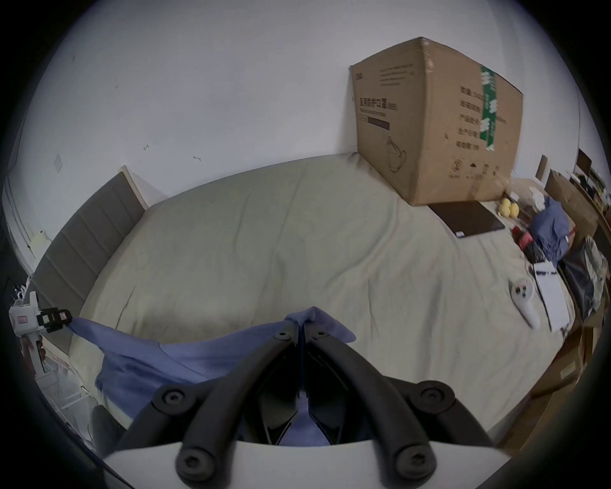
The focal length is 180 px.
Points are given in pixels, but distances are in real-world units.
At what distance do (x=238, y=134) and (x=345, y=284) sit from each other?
92.2 centimetres

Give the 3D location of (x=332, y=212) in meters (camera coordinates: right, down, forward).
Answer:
(0.076, -0.093, 0.511)

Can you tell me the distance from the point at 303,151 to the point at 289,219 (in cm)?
59.6

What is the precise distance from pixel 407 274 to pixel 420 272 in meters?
0.031

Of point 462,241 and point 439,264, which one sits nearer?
point 439,264

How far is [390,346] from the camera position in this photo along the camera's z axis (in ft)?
0.791

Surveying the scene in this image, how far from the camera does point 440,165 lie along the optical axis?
0.389m

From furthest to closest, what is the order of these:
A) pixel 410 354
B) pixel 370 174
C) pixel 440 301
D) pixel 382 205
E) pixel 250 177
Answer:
pixel 250 177
pixel 370 174
pixel 382 205
pixel 440 301
pixel 410 354

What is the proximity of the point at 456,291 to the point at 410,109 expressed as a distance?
464 mm

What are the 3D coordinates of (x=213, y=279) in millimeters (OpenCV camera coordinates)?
(-223, 82, 397)

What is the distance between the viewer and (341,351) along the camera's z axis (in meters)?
0.072

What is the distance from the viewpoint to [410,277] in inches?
12.67

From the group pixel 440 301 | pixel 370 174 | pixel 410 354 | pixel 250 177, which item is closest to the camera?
pixel 410 354

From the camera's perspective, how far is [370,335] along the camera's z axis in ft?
0.859

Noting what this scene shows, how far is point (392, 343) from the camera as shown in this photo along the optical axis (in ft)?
0.799

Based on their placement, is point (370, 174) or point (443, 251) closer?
point (443, 251)

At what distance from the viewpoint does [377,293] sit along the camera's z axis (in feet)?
1.026

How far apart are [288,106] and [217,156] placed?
1.566ft

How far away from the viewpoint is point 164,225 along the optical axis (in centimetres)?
67.2

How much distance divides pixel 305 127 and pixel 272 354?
1.005 m

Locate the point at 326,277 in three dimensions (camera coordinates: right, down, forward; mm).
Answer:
(43, 65, 356)

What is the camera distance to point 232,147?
85.3cm

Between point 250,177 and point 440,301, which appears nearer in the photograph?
point 440,301
